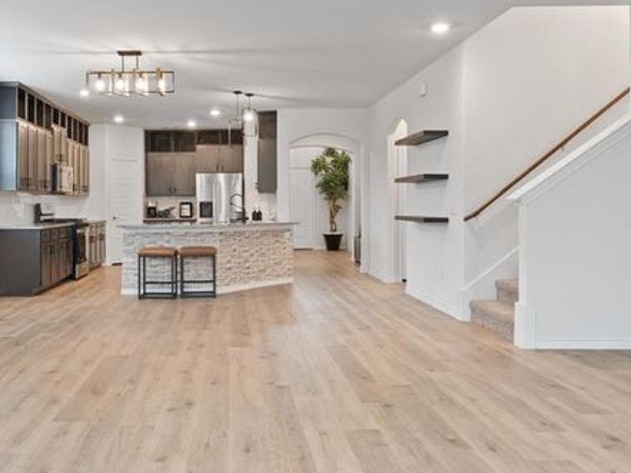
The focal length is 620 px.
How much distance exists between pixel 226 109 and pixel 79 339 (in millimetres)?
5456

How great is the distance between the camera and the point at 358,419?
334 cm

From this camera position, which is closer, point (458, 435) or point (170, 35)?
point (458, 435)

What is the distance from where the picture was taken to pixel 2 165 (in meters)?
7.21

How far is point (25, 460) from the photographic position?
258 cm

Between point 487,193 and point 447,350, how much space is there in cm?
201

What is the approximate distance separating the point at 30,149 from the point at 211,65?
290cm

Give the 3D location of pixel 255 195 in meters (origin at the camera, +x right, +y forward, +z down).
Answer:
(-1.07, 10.61, -0.72)

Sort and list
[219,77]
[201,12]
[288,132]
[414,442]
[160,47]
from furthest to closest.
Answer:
[288,132], [219,77], [160,47], [201,12], [414,442]

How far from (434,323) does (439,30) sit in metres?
2.72

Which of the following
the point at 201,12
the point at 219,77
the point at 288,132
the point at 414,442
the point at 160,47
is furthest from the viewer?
the point at 288,132

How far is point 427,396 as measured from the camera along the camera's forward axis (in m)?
3.79

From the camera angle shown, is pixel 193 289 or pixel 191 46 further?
pixel 193 289

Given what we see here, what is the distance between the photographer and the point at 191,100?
8731 millimetres

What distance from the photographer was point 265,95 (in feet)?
28.1

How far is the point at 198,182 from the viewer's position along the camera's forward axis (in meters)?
11.4

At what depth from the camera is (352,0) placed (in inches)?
187

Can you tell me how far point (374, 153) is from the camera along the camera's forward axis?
386 inches

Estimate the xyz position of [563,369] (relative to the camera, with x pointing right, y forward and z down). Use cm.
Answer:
(165, 457, 90)

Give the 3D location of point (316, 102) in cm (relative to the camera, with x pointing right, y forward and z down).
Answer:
(-1, 937, -204)

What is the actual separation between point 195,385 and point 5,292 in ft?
15.4

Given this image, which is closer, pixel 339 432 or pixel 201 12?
pixel 339 432

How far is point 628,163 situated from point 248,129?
21.6 feet
